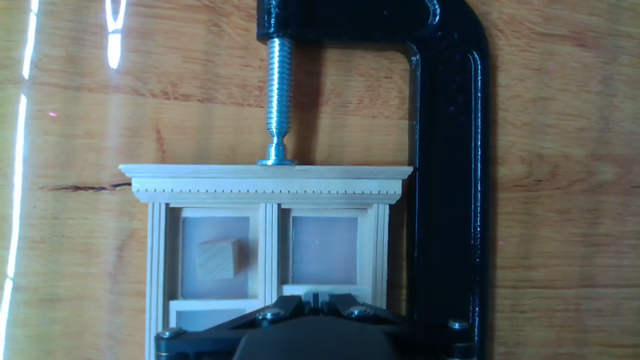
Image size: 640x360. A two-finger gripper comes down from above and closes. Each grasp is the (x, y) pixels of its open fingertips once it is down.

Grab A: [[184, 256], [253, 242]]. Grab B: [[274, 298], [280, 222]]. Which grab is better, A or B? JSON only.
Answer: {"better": "A", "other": "misses"}

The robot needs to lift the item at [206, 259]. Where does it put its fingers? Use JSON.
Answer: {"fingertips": [[184, 259], [258, 254]]}

